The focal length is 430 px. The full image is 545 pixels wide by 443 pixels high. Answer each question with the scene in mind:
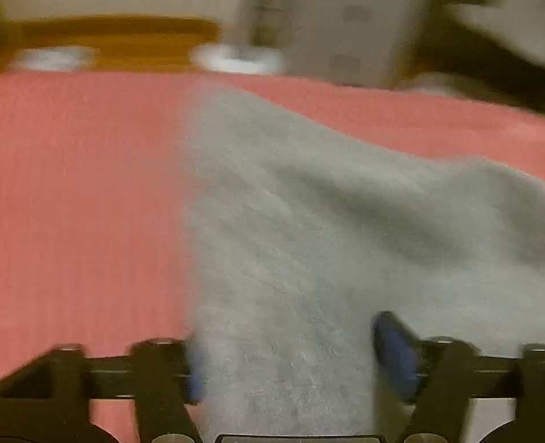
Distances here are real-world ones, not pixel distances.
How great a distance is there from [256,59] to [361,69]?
1.290 ft

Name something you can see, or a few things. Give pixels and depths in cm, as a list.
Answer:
- pink bedspread [10, 210]: 29.9 cm

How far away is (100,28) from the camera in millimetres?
1600

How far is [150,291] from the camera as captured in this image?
0.272 m

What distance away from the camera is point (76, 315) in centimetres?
25.3

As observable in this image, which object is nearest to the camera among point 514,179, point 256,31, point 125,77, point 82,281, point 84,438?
point 84,438

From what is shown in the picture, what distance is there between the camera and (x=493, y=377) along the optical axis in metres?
0.084

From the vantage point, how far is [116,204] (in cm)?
31.7

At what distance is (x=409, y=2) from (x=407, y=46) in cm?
17.2

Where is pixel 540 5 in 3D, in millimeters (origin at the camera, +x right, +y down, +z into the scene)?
(811, -668, 1014)

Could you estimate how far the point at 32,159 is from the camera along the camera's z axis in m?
0.340

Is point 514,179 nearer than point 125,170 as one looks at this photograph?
Yes

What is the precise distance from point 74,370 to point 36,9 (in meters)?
1.962

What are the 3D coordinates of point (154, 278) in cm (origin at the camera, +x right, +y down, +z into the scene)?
(-7.9, 3.8, 28.0)

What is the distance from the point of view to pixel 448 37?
1398 mm

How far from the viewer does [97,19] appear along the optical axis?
1.573 metres

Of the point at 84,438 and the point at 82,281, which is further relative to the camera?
the point at 82,281

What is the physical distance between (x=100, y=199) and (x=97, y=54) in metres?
1.496
